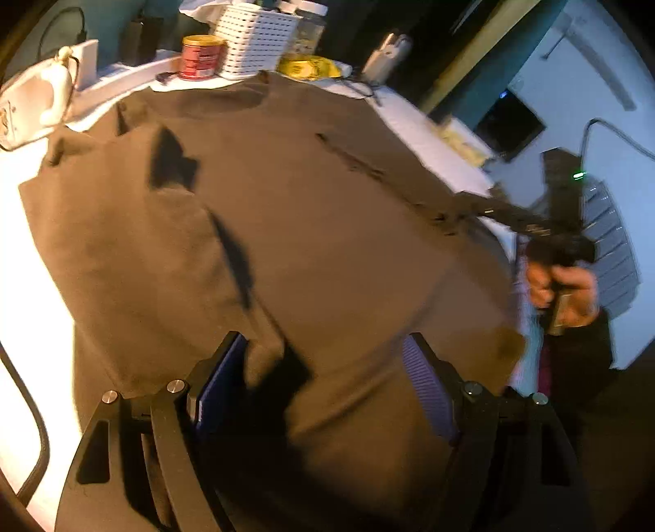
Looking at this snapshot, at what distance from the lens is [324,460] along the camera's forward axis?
0.343ft

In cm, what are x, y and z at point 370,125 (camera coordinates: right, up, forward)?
(6.0, 19.5, 29.8)

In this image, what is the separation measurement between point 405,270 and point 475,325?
3.80 inches

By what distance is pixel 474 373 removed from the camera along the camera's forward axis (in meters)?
0.180

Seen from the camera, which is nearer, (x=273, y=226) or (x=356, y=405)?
(x=356, y=405)

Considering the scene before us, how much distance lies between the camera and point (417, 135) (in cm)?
40.4

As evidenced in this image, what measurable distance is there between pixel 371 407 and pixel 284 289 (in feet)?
0.285

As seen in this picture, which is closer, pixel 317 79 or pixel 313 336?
pixel 313 336

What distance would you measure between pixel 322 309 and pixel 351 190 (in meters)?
0.121

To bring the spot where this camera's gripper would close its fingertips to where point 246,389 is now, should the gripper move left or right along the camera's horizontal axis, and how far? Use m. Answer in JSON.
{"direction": "left", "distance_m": 0.038}

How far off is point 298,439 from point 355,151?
26.5 cm

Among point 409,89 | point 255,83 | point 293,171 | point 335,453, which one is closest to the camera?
point 335,453

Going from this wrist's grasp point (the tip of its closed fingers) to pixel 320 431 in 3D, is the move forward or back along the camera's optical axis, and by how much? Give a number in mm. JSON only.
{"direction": "back", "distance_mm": 19}

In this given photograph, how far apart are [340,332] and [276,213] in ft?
0.297

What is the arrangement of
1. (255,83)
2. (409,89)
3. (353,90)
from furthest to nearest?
(409,89) → (353,90) → (255,83)

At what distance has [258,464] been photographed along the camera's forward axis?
0.092 m

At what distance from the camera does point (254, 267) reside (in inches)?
5.67

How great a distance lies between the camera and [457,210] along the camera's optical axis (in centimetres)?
24.8

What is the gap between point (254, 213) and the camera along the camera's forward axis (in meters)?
0.163

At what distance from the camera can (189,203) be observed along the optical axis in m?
0.129

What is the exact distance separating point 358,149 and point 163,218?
0.711 feet

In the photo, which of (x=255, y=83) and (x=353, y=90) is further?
(x=353, y=90)

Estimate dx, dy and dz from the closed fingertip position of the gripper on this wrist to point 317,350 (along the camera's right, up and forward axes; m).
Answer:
(-0.004, -0.010, 0.005)

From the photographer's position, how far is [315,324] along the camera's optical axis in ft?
0.468

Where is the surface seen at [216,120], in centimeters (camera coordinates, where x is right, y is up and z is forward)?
(-10.4, 14.2, 19.3)

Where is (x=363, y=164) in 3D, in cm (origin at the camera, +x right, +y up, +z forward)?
(3.9, 11.2, 24.8)

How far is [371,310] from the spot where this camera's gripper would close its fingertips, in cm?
4.6
